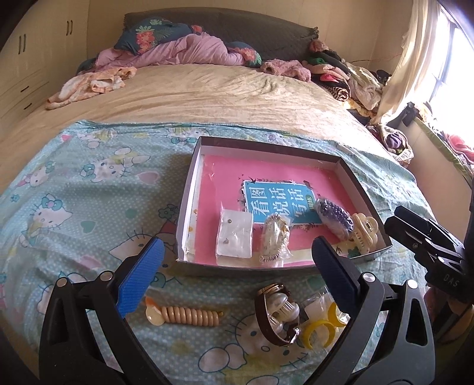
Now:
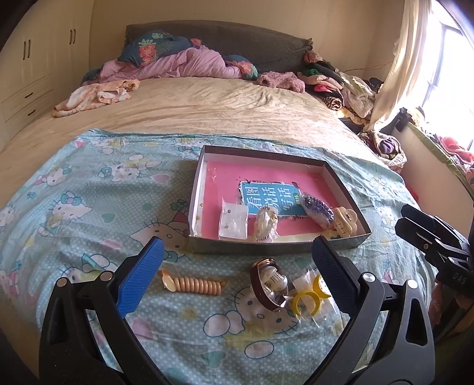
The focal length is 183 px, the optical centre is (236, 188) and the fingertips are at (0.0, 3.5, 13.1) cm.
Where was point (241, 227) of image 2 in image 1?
[244, 243]
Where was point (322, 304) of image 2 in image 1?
[336, 333]
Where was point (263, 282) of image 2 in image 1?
[270, 312]
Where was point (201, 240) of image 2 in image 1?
[193, 263]
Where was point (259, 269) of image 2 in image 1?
[266, 296]
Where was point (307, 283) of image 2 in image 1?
[322, 311]
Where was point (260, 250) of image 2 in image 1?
[268, 272]
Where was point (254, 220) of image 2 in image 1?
[261, 233]
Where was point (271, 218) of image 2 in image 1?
[281, 231]
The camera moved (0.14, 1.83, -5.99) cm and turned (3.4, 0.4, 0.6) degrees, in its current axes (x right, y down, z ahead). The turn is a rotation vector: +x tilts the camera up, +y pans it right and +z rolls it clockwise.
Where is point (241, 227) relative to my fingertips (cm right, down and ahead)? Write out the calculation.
In image 1: (244, 243)
Lens distortion: small
Without the rotation = (244, 243) rotated by (-3.4, -0.4, -0.6) degrees = (244, 255)
Disparity in y = 255 - 227 = 28 px
Pixels from centre = 255 - 188 = 67 px
Depth = (focal length × move down - pixels from centre × move ahead) / disparity = (183 × 1.83 - 67 × (-5.99)) / 28 = (334.89 - (-401.33)) / 28 = 736.22 / 28 = 26.3 cm
Right of the camera = (x - centre x) × depth / focal length = (241 - 236) × 26.3 / 183 = 0.7 cm
Down from the camera = (y - centre y) × depth / focal length = (227 - 188) × 26.3 / 183 = 5.6 cm
From the fingertips = (right, down, depth) - fingertips = (0.7, 5.6, 26.3) - (0.0, 3.5, 13.1) = (0.7, 2.1, 13.2) cm
Between the fingers? no
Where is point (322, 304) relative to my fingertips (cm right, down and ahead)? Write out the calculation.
In image 1: (336, 333)
Lens distortion: too large to triangulate
Depth ≈ 18.4 cm
Right of the camera ≈ 11.2 cm
Down from the camera ≈ 15.1 cm
From the fingertips = (right, down, depth) - fingertips = (11.2, 15.1, 18.4) - (0.0, 3.5, 13.1) = (11.2, 11.6, 5.3) cm
Between the fingers? no
